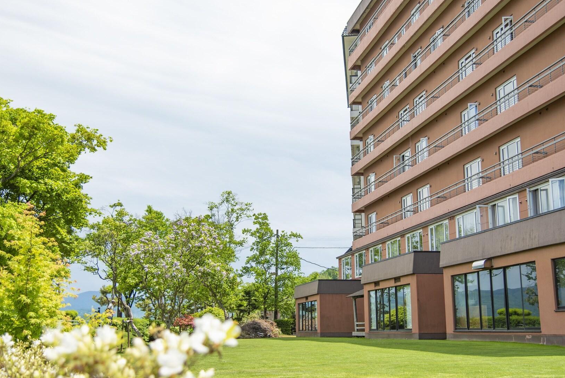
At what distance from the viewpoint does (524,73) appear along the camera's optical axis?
27402 mm

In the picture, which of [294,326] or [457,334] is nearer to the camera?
[457,334]

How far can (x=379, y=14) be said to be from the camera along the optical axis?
45.9m

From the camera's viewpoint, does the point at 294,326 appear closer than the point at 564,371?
No

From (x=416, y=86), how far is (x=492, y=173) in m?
11.7

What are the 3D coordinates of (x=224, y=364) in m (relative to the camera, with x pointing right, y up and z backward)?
(-1.54, -4.63, -15.44)

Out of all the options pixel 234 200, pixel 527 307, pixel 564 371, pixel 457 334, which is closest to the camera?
pixel 564 371

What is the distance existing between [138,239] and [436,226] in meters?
19.7

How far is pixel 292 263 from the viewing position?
5909 centimetres

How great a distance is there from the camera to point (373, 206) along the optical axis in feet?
151

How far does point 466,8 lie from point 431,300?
16.6m

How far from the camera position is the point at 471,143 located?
100 ft

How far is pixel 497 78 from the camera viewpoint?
1171 inches

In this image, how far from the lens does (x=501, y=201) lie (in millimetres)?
27829

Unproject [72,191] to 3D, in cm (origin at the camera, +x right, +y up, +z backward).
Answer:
(-1131, -16, -3164)

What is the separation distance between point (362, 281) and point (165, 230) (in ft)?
66.7

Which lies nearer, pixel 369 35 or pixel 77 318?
pixel 77 318

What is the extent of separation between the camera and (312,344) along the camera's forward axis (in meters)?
25.6

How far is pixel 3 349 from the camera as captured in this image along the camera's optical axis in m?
5.56

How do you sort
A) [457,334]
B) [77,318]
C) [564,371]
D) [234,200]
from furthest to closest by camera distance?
1. [234,200]
2. [457,334]
3. [77,318]
4. [564,371]

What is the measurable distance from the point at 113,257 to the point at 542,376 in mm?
33331

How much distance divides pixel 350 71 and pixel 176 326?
30.0 meters

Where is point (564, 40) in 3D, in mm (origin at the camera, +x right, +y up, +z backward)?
(12134, 6392, -24639)
